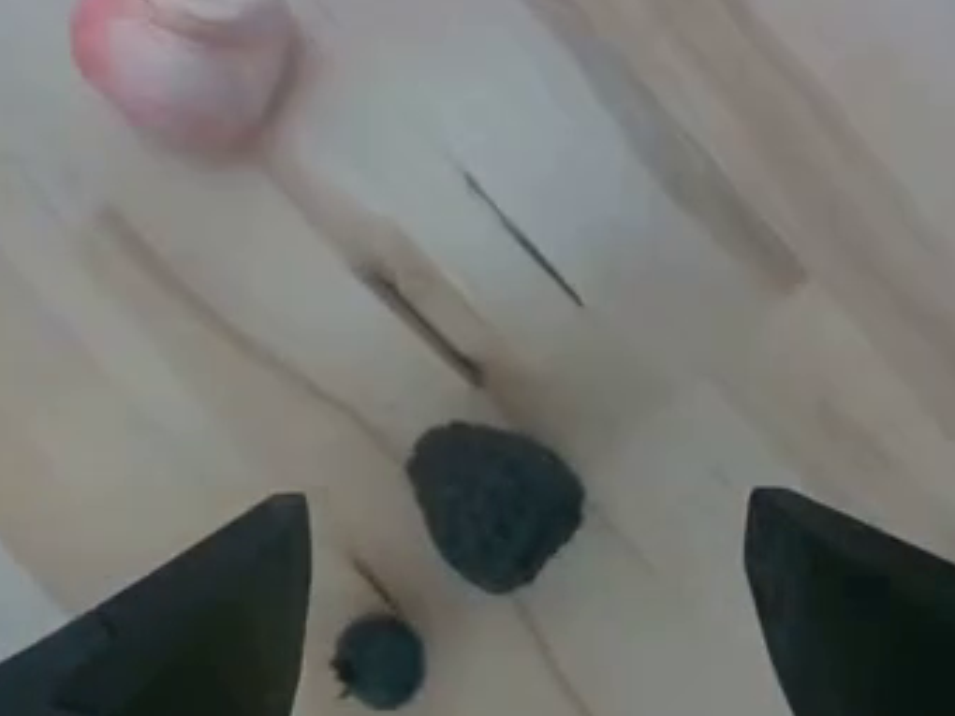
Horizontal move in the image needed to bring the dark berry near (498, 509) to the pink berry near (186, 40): left.
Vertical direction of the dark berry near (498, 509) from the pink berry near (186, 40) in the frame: down
